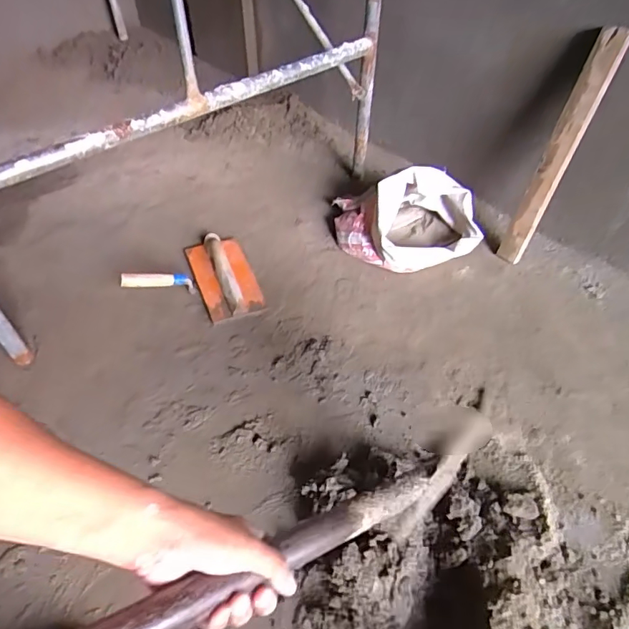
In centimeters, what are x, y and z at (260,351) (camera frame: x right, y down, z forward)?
(-13.8, 9.4, 121.5)

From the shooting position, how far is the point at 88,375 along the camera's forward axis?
1.178 meters

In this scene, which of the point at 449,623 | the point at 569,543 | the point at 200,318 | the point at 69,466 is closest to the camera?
the point at 69,466

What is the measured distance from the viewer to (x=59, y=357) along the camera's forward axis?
3.910 ft

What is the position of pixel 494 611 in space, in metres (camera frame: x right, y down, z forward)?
(0.280, 0.461, 0.745)

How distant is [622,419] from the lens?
3.674ft

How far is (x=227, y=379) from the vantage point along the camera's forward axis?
3.820 ft

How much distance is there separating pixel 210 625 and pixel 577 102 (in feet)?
4.295

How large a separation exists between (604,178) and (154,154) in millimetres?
1460

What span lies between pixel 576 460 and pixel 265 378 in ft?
2.384

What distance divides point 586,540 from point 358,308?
0.720 metres

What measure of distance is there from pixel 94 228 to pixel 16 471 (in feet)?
4.445

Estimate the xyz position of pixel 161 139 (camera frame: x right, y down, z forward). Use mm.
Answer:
(-577, -658, 1816)

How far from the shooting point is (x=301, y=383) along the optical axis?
1.170 metres

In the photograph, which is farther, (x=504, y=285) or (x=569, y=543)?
(x=504, y=285)

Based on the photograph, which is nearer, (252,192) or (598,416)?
(598,416)

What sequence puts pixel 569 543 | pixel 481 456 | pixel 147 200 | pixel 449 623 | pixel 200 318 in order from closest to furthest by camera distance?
pixel 449 623
pixel 569 543
pixel 481 456
pixel 200 318
pixel 147 200

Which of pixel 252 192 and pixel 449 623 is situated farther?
pixel 252 192

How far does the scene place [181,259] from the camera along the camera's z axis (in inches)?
56.60

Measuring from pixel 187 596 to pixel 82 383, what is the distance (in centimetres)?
90.8

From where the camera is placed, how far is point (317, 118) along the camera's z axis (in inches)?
78.57

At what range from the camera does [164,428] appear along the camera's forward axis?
42.58 inches

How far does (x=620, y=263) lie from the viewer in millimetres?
1443
